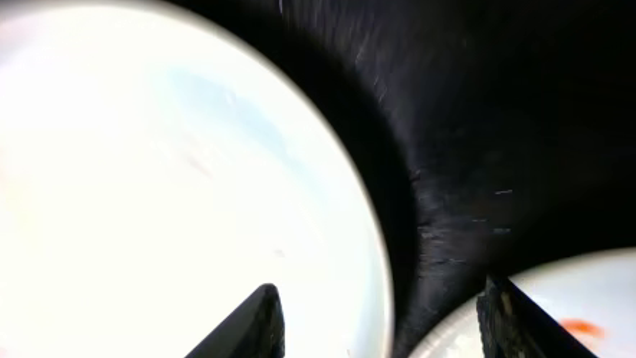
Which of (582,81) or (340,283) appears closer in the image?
(582,81)

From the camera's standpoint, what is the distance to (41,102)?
175 millimetres

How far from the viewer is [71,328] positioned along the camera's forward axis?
191 mm

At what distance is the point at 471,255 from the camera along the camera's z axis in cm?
15.4

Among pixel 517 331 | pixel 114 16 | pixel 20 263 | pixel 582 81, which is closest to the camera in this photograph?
pixel 517 331

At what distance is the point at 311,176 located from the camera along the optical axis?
160 millimetres

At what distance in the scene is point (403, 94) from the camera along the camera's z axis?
0.484ft

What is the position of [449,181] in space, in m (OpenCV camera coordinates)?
(0.044, 0.001, 0.151)

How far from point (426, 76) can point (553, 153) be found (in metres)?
0.047

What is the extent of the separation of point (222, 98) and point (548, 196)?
0.113 meters

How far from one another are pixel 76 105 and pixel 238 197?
2.59 inches

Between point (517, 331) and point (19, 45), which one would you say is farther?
point (19, 45)

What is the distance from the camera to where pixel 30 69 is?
173mm

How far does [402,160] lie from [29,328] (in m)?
0.157

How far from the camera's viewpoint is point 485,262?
0.153 m

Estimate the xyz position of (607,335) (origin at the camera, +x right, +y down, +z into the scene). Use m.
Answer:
(0.093, 0.051, 0.143)

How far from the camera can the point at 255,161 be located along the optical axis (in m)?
0.162

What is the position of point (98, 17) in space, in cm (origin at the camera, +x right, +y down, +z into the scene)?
(-7.4, -5.5, 16.4)

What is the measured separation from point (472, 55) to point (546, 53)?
0.022 metres

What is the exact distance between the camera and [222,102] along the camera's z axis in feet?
0.527

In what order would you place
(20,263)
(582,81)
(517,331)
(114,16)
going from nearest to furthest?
(517,331)
(582,81)
(114,16)
(20,263)

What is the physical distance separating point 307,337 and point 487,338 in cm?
9.3

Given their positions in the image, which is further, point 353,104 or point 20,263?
point 20,263
